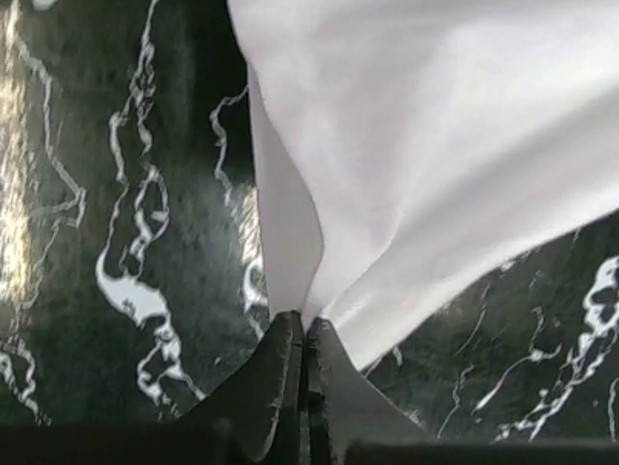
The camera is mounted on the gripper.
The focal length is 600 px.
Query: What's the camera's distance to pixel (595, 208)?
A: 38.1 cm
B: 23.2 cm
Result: B
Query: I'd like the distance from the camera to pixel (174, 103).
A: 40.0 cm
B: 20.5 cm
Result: B
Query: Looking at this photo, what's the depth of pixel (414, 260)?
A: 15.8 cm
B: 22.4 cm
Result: B
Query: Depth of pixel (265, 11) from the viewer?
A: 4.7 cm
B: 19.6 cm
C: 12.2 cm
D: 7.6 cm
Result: B
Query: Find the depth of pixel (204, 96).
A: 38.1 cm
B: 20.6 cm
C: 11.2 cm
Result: B
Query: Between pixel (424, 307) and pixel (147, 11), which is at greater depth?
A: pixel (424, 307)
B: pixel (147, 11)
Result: A
